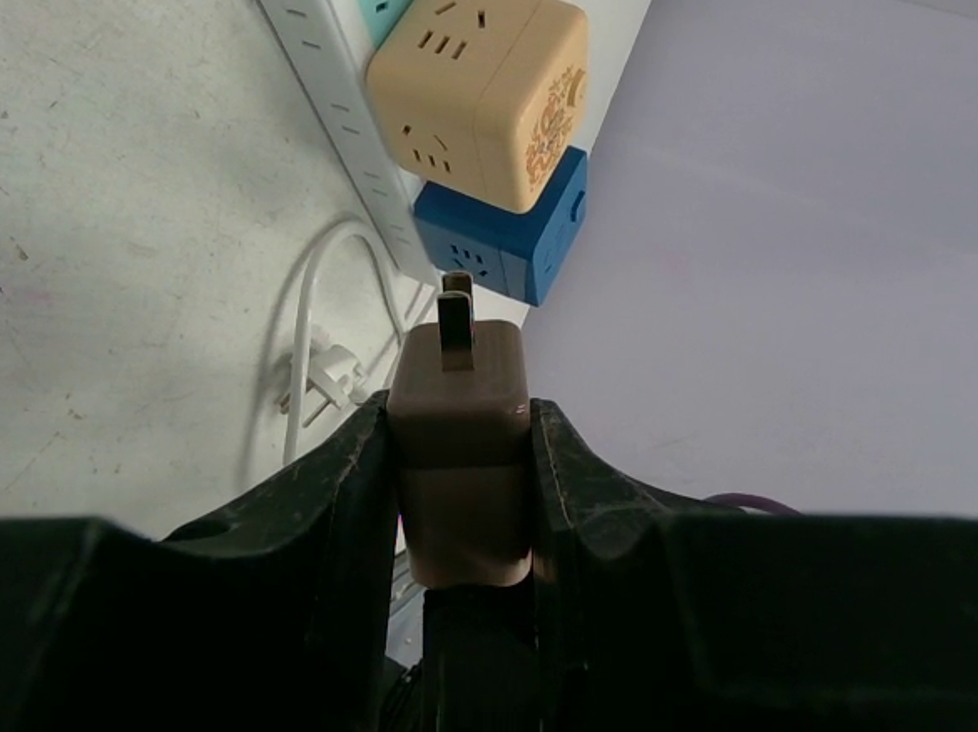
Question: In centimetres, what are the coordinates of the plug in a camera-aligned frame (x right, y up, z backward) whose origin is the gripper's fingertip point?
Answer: (-0.1, 0.4, 3.0)

